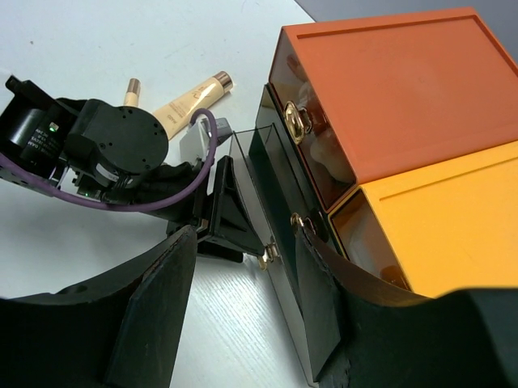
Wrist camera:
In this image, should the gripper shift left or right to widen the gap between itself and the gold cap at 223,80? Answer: right
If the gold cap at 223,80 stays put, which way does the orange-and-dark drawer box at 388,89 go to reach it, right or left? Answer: left
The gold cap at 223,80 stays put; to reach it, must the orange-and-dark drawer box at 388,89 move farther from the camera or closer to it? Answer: farther
